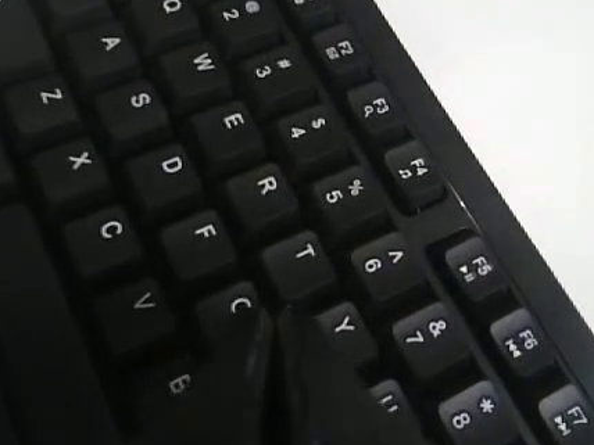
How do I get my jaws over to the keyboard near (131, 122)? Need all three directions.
Left 3.3 cm, up 3.3 cm, forward 6.2 cm
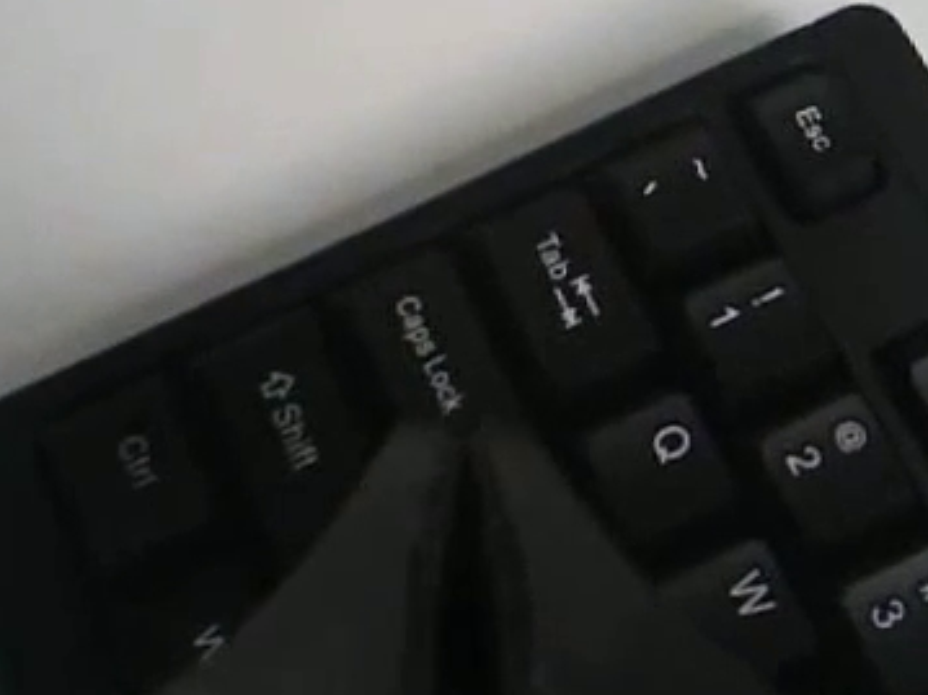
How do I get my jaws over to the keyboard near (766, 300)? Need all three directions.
Right 3.9 cm, up 0.9 cm, forward 4.4 cm
